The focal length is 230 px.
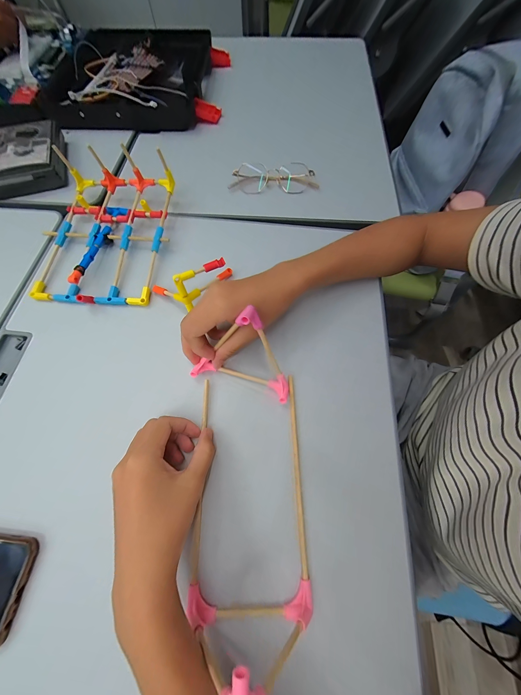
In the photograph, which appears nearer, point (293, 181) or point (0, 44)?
point (293, 181)

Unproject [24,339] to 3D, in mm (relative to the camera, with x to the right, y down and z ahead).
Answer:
(-302, -10, 295)

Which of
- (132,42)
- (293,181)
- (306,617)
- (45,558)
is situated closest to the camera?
(306,617)

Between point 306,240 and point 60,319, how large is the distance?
376mm

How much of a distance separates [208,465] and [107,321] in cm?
23.5

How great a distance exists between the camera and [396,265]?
0.309 meters

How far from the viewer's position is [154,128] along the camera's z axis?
0.468 m

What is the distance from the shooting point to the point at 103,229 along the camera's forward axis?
0.347m

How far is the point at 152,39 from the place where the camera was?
56.2 centimetres

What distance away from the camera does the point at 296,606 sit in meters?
0.195

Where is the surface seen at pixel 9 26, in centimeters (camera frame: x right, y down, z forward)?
(-51.8, -66.1, 47.6)

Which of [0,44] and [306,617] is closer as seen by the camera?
[306,617]

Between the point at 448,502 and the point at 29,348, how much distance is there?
518mm

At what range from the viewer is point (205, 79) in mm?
553

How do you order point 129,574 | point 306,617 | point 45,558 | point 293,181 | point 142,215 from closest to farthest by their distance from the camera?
point 129,574 < point 306,617 < point 45,558 < point 142,215 < point 293,181

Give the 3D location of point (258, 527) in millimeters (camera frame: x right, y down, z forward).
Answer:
(-2, 173, 223)

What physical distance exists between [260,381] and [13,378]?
0.981ft

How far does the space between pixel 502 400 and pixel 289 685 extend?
292mm

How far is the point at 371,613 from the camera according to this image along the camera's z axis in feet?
0.646

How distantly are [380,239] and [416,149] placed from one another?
18.08 inches

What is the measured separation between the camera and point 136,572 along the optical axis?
154 millimetres

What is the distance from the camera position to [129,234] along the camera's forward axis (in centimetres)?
34.0

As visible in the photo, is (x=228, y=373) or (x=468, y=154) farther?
(x=468, y=154)
